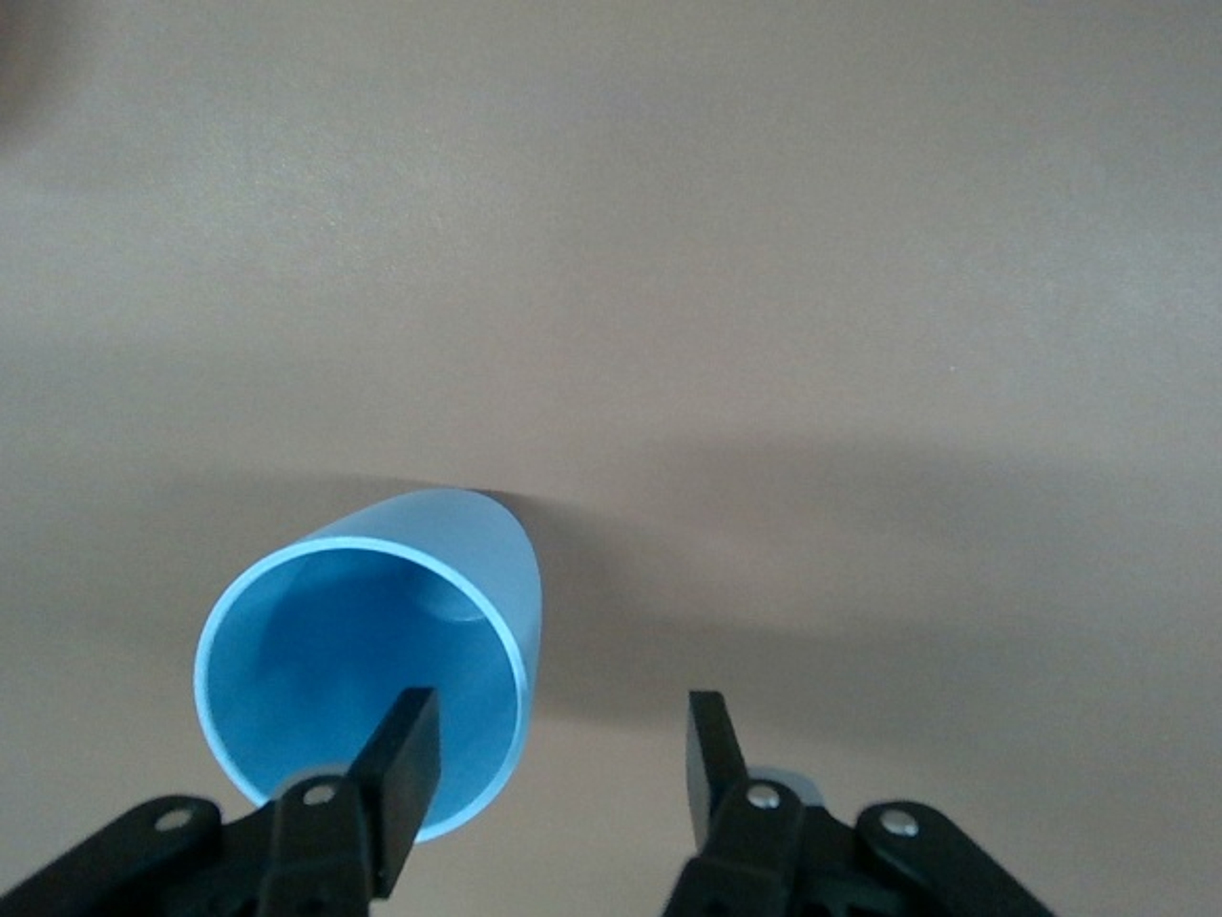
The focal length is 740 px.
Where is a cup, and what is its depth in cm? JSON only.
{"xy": [413, 593], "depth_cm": 27.4}
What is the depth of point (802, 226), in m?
0.250
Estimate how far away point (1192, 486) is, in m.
0.265
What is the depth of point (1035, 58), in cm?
23.9
